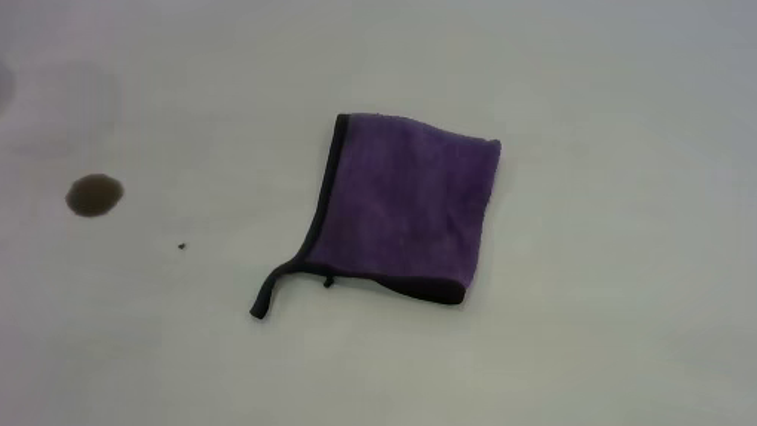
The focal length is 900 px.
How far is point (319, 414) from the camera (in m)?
0.511
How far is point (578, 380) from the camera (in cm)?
52.7
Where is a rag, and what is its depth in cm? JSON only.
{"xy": [402, 210], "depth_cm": 57.2}
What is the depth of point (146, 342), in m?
0.532
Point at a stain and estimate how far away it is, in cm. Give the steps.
Pixel: (94, 196)
Opposite edges: (74, 214), (111, 177)
Size in the image = √((111 - 74)² + (214 - 177)²) = 52 px
Physical size ≈ 3.4 cm
Depth = focal length × physical size / size in the image = 900 × 3.4 / 52 = 58.8 cm
